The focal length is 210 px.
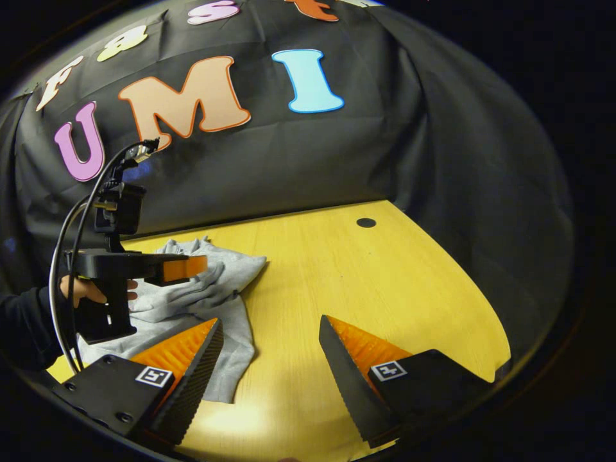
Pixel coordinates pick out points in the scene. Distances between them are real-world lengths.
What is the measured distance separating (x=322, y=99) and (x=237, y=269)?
0.587 metres

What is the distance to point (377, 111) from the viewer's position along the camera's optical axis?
1.762 feet

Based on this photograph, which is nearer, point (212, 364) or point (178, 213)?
point (212, 364)

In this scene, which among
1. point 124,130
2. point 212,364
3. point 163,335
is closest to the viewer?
point 212,364

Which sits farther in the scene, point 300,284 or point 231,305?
point 300,284

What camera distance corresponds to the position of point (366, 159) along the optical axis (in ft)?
1.990

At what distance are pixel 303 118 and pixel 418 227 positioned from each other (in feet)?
1.547

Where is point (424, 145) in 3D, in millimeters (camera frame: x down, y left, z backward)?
(-349, -447, -608)

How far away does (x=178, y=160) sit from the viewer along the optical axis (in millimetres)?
502

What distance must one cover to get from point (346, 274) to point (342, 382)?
12.26 inches

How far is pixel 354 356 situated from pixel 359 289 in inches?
10.77

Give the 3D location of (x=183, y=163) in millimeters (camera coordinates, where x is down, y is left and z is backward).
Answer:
(-242, 366, -513)

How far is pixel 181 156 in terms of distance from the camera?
49.9cm

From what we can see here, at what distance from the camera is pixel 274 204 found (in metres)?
0.637

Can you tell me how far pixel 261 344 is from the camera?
0.260m

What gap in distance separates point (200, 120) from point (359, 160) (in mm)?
503

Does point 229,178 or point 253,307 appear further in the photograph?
point 229,178

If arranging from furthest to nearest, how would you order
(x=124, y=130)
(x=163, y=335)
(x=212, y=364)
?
(x=124, y=130), (x=163, y=335), (x=212, y=364)

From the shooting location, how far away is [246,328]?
278 mm

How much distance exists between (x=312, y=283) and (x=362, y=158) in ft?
1.521

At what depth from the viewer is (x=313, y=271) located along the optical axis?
412 millimetres

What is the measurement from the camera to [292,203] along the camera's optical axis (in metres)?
0.646

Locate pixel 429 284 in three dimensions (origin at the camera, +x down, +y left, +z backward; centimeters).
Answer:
(11.0, -23.9, -33.4)
